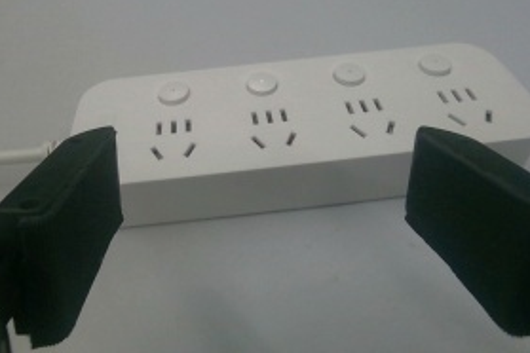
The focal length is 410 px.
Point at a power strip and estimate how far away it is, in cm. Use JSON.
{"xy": [278, 135], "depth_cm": 16.7}
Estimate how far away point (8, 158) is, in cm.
18.7
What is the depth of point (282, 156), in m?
0.160
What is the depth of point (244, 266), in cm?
16.5
